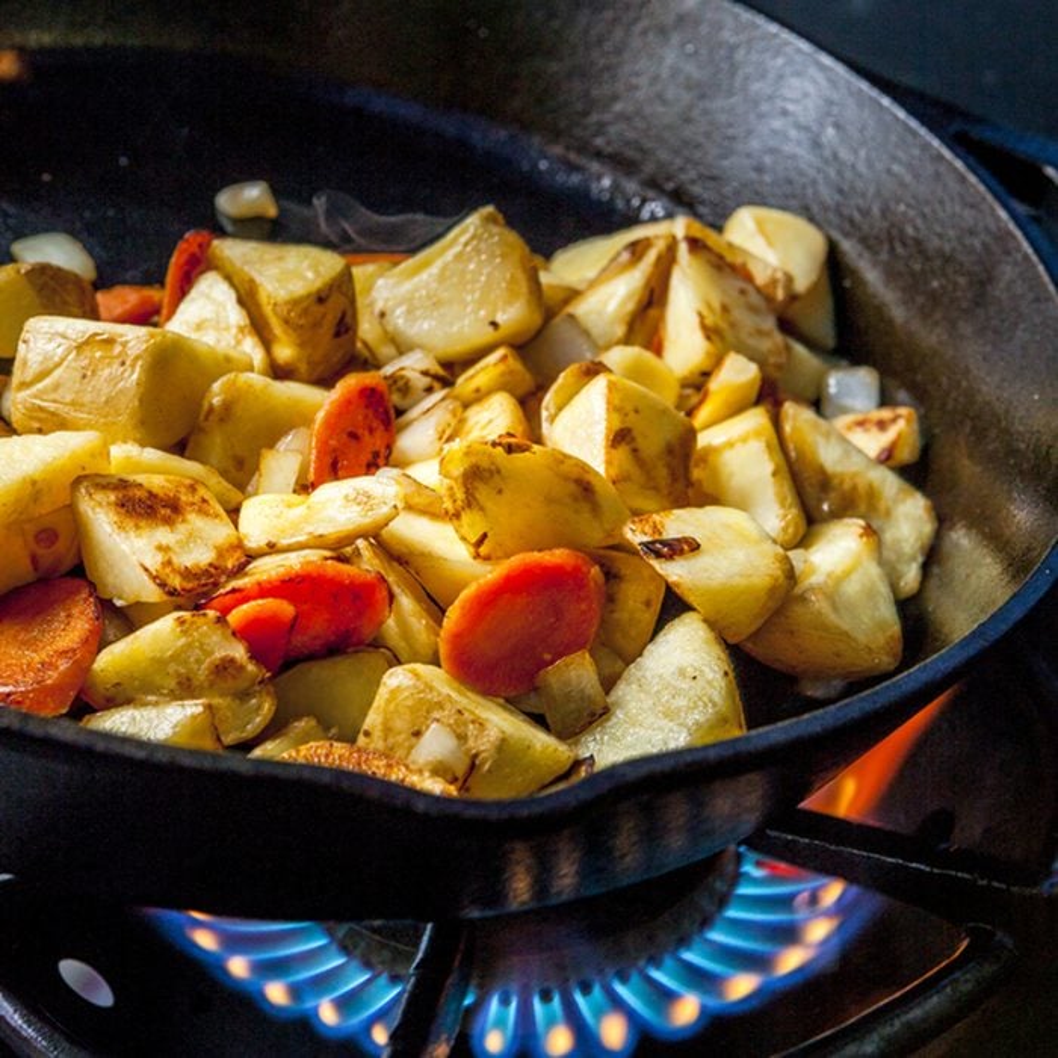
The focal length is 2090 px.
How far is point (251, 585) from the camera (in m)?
0.307
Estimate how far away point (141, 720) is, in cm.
29.4
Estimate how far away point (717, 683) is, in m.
0.314
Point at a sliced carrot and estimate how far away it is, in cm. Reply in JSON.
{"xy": [318, 605], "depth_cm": 30.8}
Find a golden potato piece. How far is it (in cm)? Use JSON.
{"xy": [114, 380], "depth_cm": 33.2}
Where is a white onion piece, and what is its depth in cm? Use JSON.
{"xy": [55, 253], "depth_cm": 39.7}
